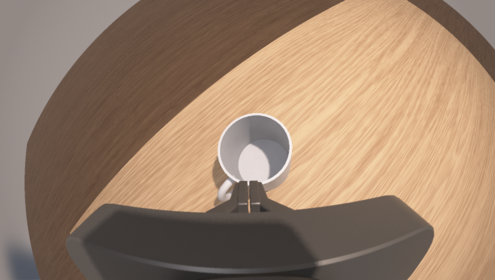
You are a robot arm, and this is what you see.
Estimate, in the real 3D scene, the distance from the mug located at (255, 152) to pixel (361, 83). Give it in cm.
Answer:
25.5
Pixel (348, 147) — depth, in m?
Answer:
0.281
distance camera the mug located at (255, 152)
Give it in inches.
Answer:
12.1
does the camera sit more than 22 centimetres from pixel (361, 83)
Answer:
Yes.
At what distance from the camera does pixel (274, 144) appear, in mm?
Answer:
306
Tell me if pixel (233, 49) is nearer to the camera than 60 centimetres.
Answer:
No.
